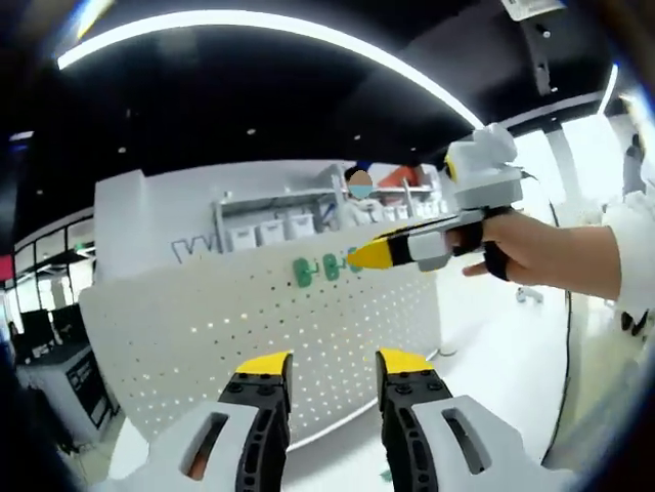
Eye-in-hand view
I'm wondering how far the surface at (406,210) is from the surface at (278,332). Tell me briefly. Approximately 3.57 meters.
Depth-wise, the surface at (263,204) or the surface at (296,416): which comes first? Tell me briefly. The surface at (296,416) is nearer the lens.
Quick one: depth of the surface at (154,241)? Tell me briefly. 2.02 meters, roughly.
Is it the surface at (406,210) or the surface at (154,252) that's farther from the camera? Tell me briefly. Looks like the surface at (406,210).
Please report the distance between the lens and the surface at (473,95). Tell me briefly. I'd say 2.35 meters.
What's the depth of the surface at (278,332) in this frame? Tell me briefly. About 0.30 meters.
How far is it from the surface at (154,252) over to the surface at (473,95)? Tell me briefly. I get 5.25 meters.
